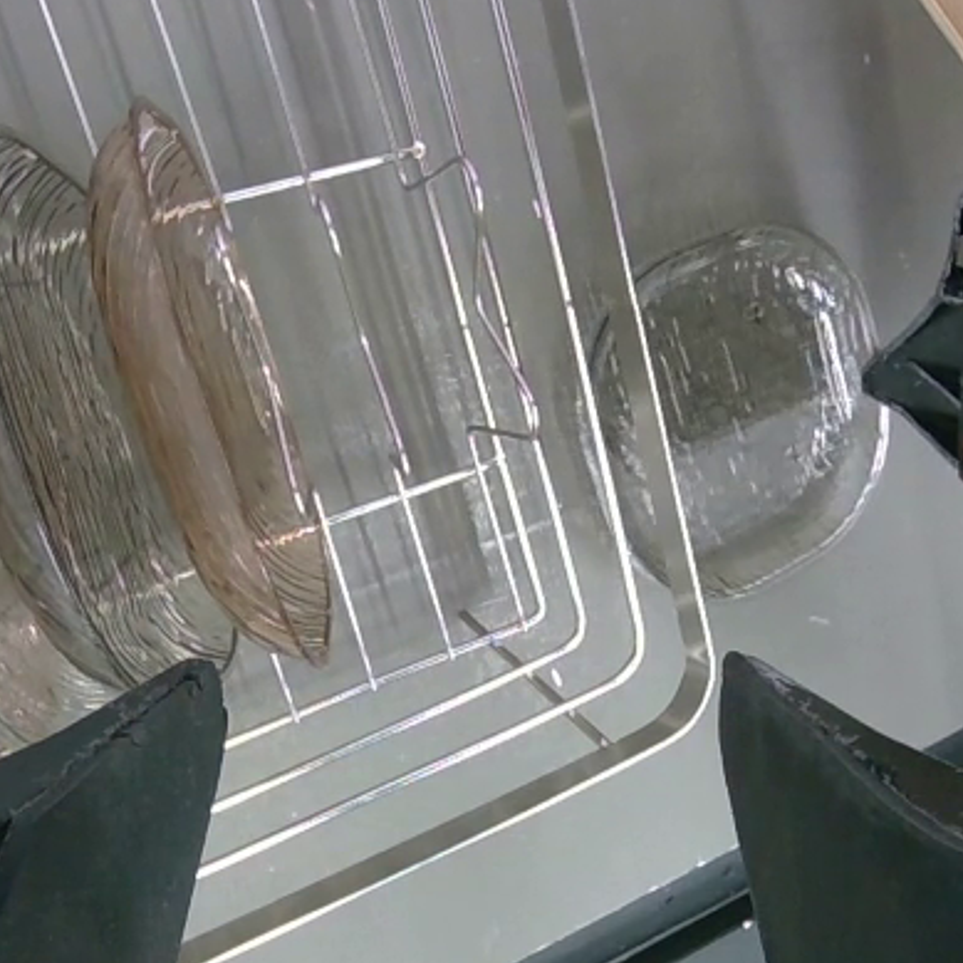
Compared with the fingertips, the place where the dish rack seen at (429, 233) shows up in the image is higher.
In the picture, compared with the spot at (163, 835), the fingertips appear higher.
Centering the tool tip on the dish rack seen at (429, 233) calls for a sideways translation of 0.015 metres to the left.
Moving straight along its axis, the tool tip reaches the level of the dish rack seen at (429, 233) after 0.235 metres.
